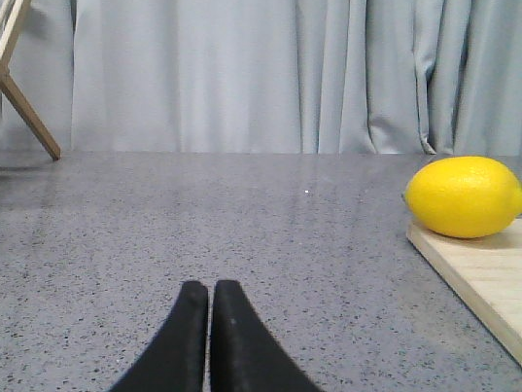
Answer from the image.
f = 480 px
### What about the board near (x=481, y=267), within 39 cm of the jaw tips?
Yes

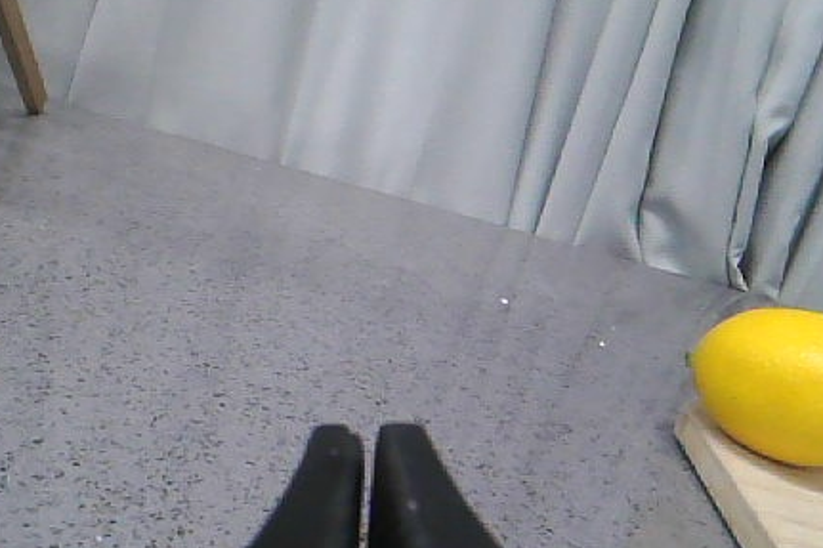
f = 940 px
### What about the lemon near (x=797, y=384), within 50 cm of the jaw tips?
Yes

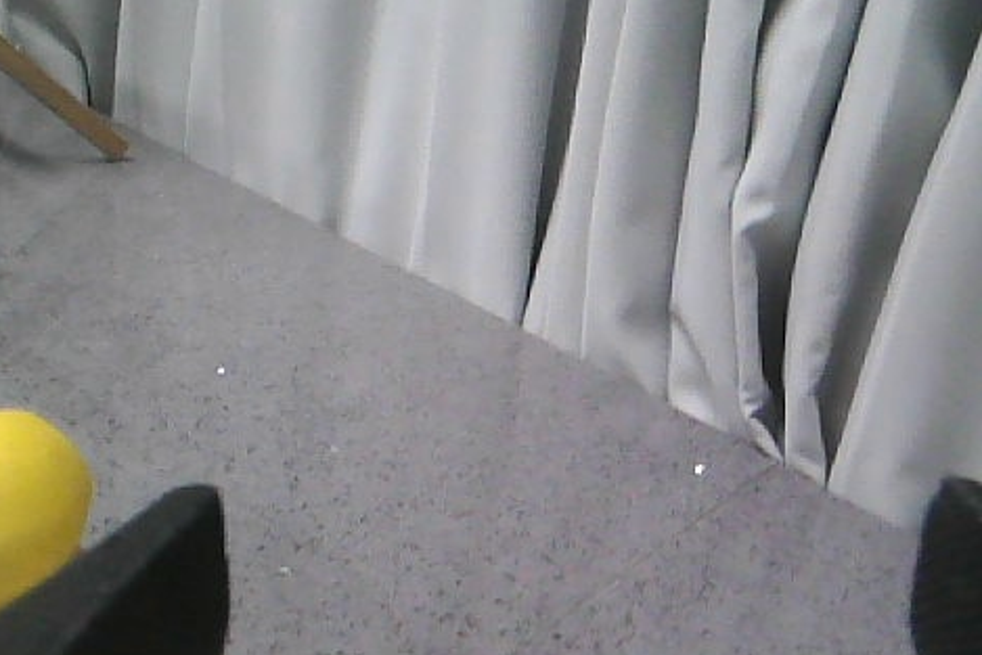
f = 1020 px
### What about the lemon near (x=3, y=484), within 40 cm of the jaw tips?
Yes

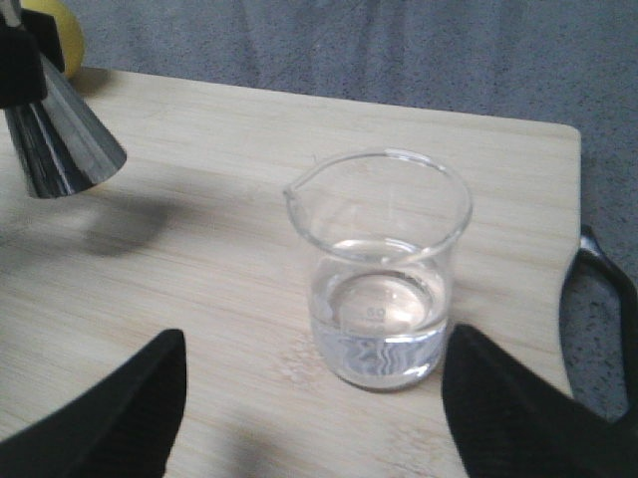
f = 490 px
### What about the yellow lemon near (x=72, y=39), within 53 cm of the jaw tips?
Yes

